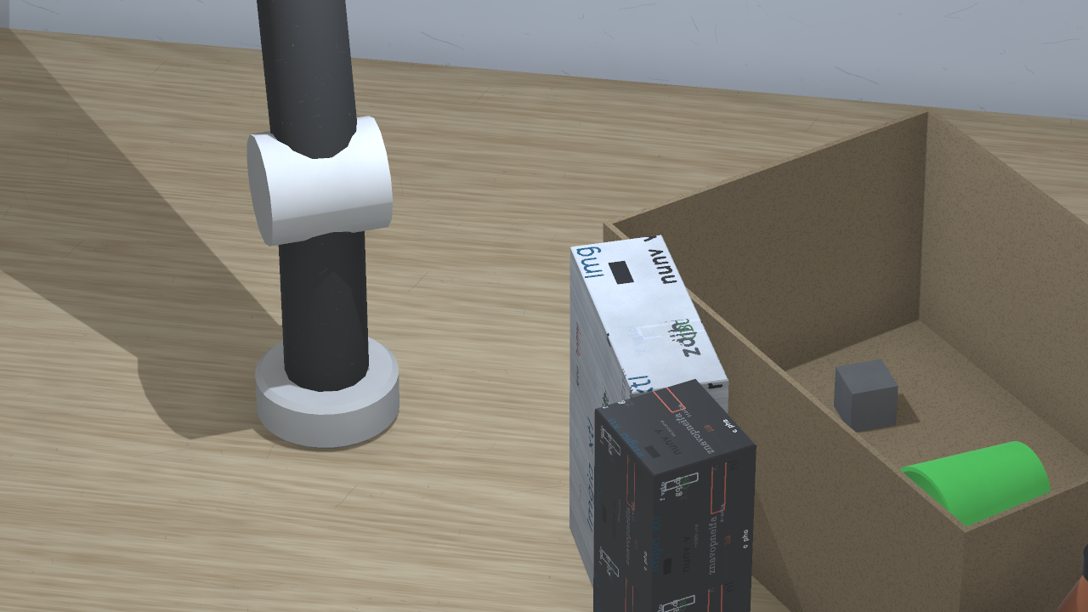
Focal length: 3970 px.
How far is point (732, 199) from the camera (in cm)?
258.4
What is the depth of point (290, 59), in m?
2.499
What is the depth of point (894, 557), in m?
2.350
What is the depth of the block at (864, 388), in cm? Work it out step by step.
Physical size ~ 4.5 cm
Opposite edges: (860, 362), (871, 428)
Size in pixels = sqrt((871 - 860)**2 + (428 - 362)**2) = 67 px
Distance = focal length * physical size / size in pixels = 3970 * 4.5 / 67 = 266.6 cm
